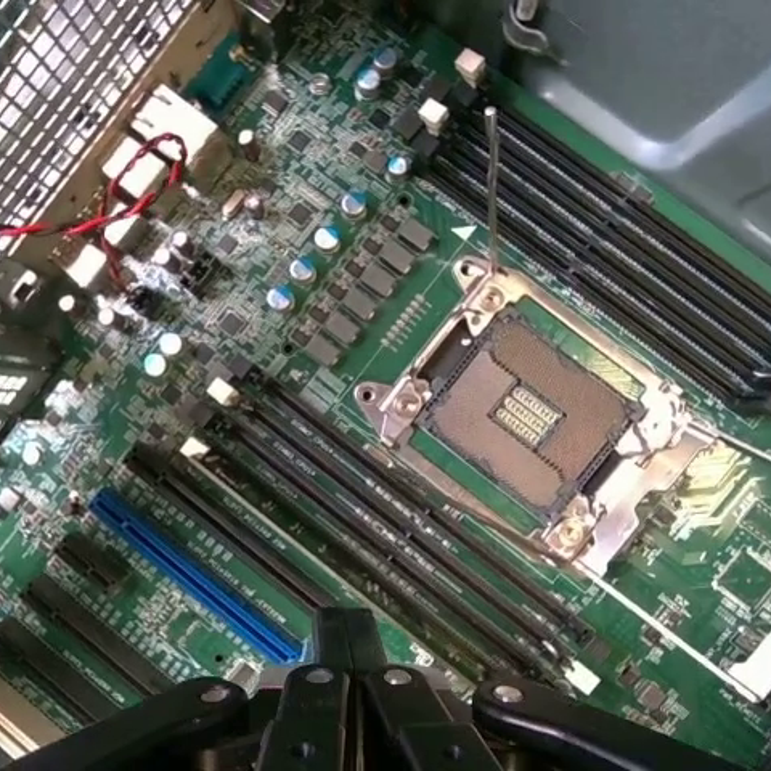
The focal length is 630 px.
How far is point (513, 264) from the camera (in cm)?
22.0
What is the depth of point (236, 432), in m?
0.22
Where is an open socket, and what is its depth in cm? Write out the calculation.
Location: (522, 410)
Edge pixels: (487, 476), (597, 328)
Size in pixels = sqrt((597 - 487)^2 + (476 - 328)^2) = 184 px
Real size ≈ 6.4 cm
Depth = focal length * real size / size in pixels = 630 * 6.4 / 184 = 21.9 cm
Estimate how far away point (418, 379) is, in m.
0.22
